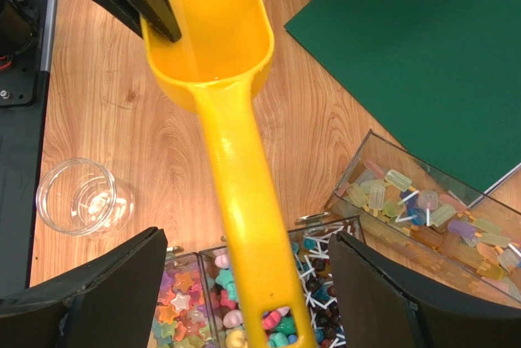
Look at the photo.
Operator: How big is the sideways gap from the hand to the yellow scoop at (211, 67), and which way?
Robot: left by 2.0 cm
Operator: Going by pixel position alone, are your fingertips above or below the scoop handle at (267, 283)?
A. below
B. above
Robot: B
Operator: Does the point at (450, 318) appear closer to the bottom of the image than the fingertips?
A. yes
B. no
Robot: A
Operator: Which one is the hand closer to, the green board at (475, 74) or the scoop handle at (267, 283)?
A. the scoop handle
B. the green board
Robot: A
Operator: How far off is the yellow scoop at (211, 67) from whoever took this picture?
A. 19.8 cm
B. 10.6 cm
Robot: A
